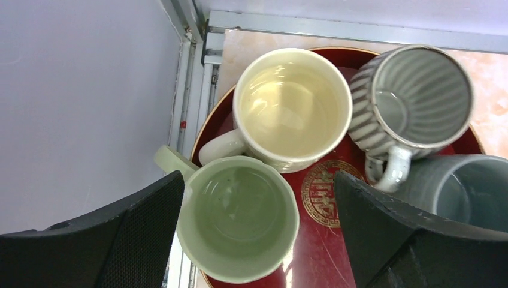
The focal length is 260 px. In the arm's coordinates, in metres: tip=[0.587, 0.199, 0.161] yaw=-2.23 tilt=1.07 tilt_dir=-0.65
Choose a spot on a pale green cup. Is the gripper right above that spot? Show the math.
Pale green cup: pixel (238, 219)
Going straight down, the gripper lands at: (258, 184)
Error right in the picture ≈ -0.018 m
Error up in the picture ≈ -0.032 m
Picture right, in the arm's axes = (cos(yaw), sin(yaw)) = (cos(-2.23), sin(-2.23)) = (-0.612, -0.790)
Picture up, in the arm's axes = (-sin(yaw), cos(yaw)) = (0.790, -0.612)
Move = error right × picture right + error up × picture up = -0.018 × (-0.612, -0.790) + (-0.032) × (0.790, -0.612) = (-0.014, 0.034) m
New position = tip + move = (0.587, 0.199) + (-0.014, 0.034) = (0.573, 0.233) m
Length of the move = √((-0.014)² + 0.034²) = 0.037 m
Lined up (within 0.02 m)? 0.037 ≥ 0.02, so no
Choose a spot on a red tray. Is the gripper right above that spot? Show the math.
Red tray: pixel (316, 267)
Going straight down, the gripper lands at: (258, 184)
Error right in the picture ≈ 0.059 m
Error up in the picture ≈ -0.082 m
Picture right, in the arm's axes = (cos(yaw), sin(yaw)) = (cos(-2.23), sin(-2.23)) = (-0.612, -0.790)
Picture up, in the arm's axes = (-sin(yaw), cos(yaw)) = (0.790, -0.612)
Move = error right × picture right + error up × picture up = 0.059 × (-0.612, -0.790) + (-0.082) × (0.790, -0.612) = (-0.101, 0.004) m
New position = tip + move = (0.587, 0.199) + (-0.101, 0.004) = (0.486, 0.203) m
Length of the move = √((-0.101)² + 0.004²) = 0.101 m
Lined up (within 0.02 m)? 0.101 ≥ 0.02, so no
